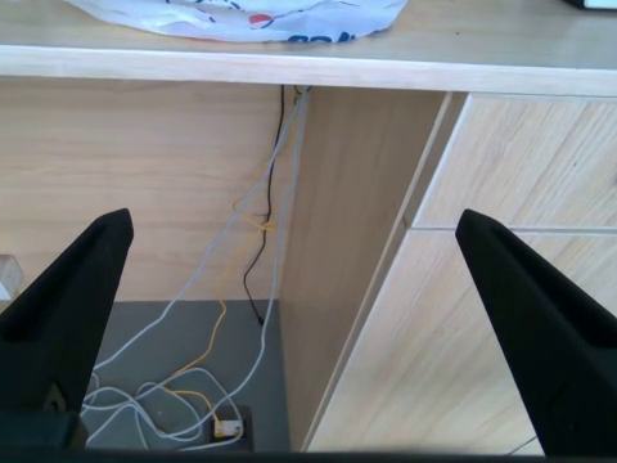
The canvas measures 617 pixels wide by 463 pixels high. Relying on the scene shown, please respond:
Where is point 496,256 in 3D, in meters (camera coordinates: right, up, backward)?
(0.050, -0.007, -0.117)

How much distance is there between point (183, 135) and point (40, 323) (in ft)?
2.537

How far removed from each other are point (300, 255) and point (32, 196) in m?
0.584

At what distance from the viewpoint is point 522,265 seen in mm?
111

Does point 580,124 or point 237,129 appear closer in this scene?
point 580,124

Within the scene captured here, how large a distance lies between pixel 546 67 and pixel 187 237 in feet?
2.763

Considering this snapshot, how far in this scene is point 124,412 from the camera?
967 mm

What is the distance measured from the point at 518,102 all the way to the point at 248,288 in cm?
93.0

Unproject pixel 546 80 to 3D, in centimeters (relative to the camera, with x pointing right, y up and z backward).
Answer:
(15.6, 9.9, -29.4)

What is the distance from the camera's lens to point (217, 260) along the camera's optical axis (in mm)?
1068

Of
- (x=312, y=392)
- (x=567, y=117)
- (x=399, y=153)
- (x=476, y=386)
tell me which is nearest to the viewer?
(x=567, y=117)

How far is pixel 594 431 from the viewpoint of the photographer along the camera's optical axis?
0.267ft

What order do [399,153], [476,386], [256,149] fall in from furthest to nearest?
[256,149] > [476,386] > [399,153]

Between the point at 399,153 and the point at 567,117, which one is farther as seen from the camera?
the point at 399,153

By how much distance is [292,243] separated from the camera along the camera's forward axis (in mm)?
936

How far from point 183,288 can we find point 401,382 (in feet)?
2.352

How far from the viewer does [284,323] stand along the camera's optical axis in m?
1.066

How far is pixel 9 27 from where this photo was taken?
0.257m

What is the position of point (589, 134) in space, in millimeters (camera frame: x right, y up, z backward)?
(201, 70, -324)

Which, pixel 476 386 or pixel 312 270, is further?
pixel 312 270

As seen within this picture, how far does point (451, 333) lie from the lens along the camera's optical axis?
1.647ft

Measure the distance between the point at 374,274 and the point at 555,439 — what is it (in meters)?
0.363

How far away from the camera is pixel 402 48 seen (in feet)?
0.939
